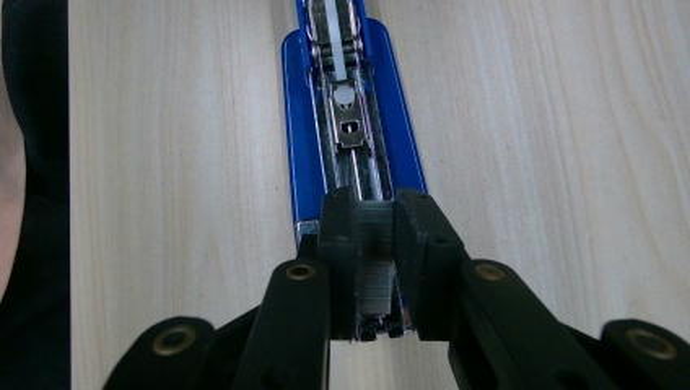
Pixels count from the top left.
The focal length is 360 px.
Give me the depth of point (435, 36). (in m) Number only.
0.164
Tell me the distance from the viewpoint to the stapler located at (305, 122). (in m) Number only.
0.149
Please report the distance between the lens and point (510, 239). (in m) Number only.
0.151
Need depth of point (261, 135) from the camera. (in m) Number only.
0.161
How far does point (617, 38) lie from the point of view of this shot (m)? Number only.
0.161
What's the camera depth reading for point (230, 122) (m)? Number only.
0.163
